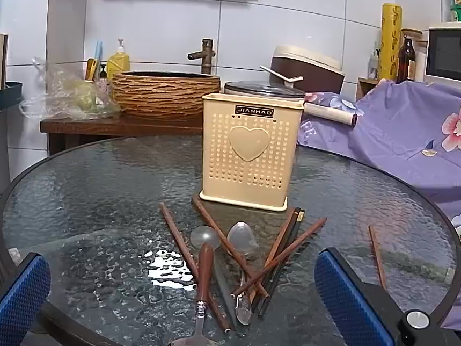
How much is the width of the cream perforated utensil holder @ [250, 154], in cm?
13.2 cm
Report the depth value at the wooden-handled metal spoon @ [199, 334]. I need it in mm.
243 mm
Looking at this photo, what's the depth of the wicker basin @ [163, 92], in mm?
1008 mm
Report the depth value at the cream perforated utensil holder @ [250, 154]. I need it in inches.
18.1 in
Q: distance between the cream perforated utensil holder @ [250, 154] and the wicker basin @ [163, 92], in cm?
60.2 cm
